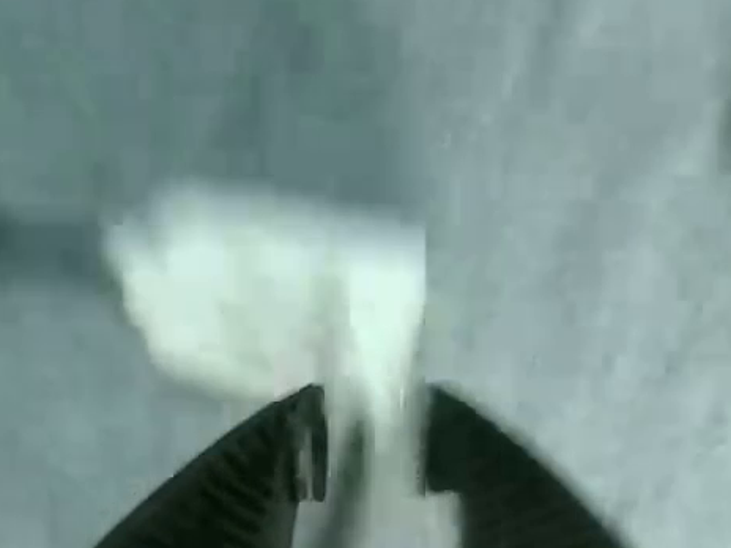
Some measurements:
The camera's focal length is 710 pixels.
Find the distance between the spot at (692,175) and the camera. Reply in plain English.
=> About 12.2 cm from the camera.
What distance separates the spot at (161,252) from the camera? Reply in plain English.
=> 13.2 cm from the camera.
How far away does the spot at (534,347) sit from the point where this was shot? Reply in plain English.
=> That's 13.4 cm.
Could you check if the spot at (577,340) is closer to the camera than 7 cm? Yes or no?
=> No.
Depth estimate for the spot at (396,459), please. Reply in plain English.
=> The camera is 13.8 cm from the spot at (396,459).
